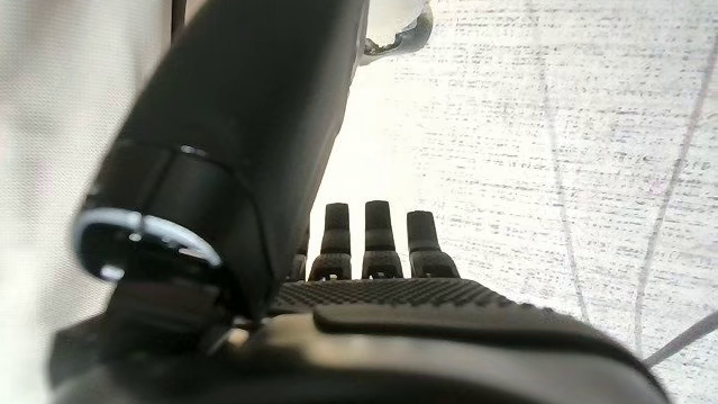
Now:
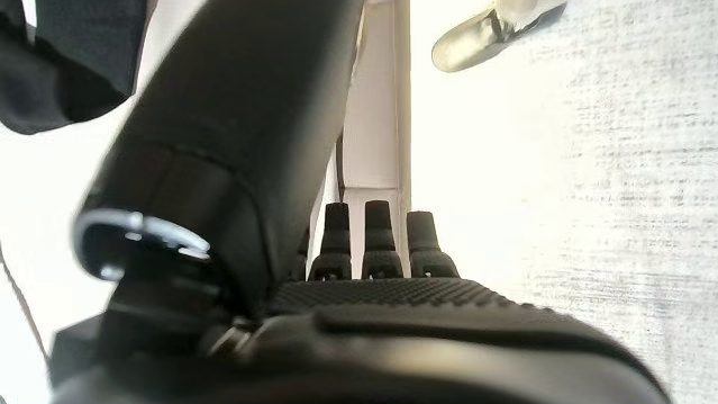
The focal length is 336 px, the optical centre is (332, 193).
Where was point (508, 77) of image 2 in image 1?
[375, 90]
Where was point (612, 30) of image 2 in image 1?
[463, 66]
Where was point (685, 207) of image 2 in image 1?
[498, 235]
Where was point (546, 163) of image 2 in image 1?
[396, 177]
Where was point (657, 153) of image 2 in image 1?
[482, 184]
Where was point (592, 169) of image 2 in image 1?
[431, 188]
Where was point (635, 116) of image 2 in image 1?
[469, 147]
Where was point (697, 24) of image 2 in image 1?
[530, 74]
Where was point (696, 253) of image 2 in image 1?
[502, 276]
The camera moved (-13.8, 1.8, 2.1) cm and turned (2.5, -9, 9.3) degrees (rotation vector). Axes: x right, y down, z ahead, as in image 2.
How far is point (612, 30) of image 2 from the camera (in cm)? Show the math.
Match in image 1: (463, 66)
Lens distortion: small
Without the rotation = (463, 66) rotated by (-2.5, 9, -9.3) degrees = (502, 49)
Disparity in x = 502 - 612 = -110 px
Pixels from centre = 502 - 332 = 170 px
Depth = (focal length · move right - pixels from centre · move ahead) / disparity = (336 · (-13.8) - 170 · 2.1) / (-110) = (-4636.8 - 357) / (-110) = -4993.8 / (-110) = 45.4 cm
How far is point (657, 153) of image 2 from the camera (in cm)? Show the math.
Match in image 1: (482, 184)
Lens distortion: small
Without the rotation = (482, 184) rotated by (-2.5, 9, -9.3) degrees = (547, 168)
Disparity in x = 547 - 657 = -110 px
Pixels from centre = 547 - 332 = 215 px
Depth = (focal length · move right - pixels from centre · move ahead) / disparity = (336 · (-13.8) - 215 · 2.1) / (-110) = (-4636.8 - 451.5) / (-110) = -5088.3 / (-110) = 46.3 cm
